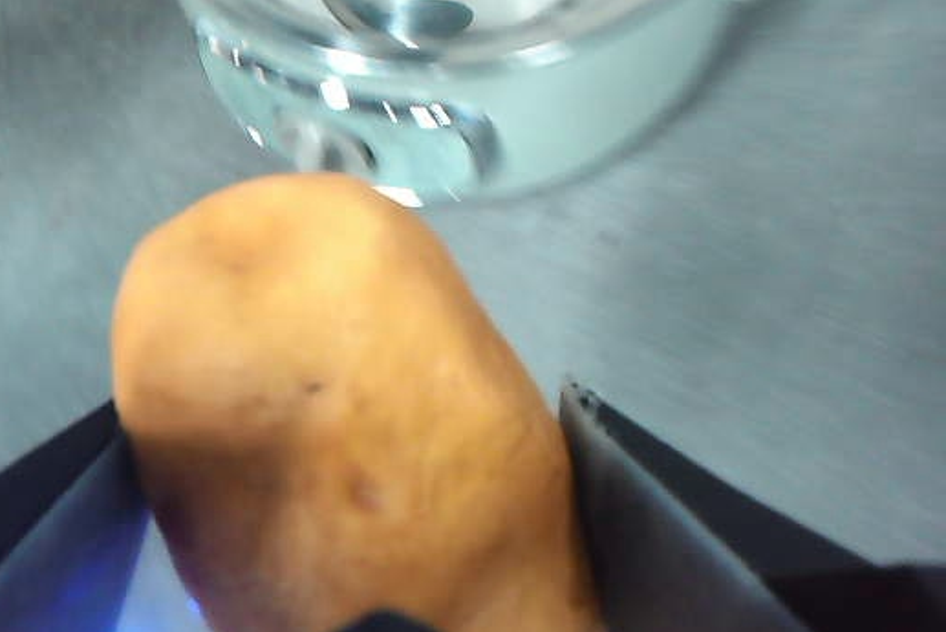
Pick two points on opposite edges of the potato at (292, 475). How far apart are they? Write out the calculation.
Actual span ≈ 5.3 cm
Opposite edges: (157, 525), (537, 386)
Span in pixels = sqrt((537 - 157)^2 + (525 - 386)^2) = 405 px
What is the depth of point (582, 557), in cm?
11.3
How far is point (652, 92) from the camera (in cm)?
32.2
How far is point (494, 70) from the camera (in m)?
0.258
